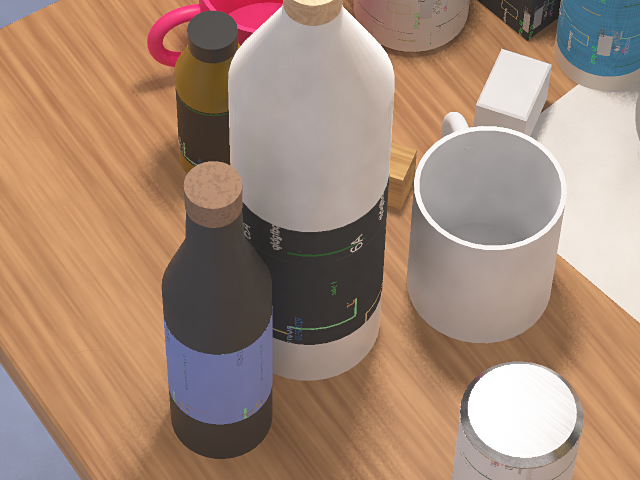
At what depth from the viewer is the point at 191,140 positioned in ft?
4.980

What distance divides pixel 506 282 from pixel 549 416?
13.7 cm

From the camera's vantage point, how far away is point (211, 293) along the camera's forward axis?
1.309 meters

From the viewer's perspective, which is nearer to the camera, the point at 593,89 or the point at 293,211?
the point at 293,211

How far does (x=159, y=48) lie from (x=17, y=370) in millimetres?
230

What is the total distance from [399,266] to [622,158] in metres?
0.165

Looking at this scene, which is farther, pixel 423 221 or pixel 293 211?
pixel 423 221

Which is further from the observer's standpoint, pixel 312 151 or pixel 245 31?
pixel 245 31

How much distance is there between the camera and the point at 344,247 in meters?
1.361

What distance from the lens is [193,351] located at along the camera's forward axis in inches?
52.95

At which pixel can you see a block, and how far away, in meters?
[513,93], 1.544 meters

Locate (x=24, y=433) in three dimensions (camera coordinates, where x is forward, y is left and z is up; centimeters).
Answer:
(251.3, 30.1, -19.7)

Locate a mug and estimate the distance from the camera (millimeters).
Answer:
(487, 209), 1517 millimeters

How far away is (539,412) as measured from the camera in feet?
4.319

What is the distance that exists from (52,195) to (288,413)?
21.6cm

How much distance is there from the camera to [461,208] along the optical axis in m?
1.514

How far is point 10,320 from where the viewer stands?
1.490m

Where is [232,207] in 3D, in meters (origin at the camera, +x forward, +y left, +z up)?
(1.261, 0.045, 0.017)

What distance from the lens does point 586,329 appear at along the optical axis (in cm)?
149.1
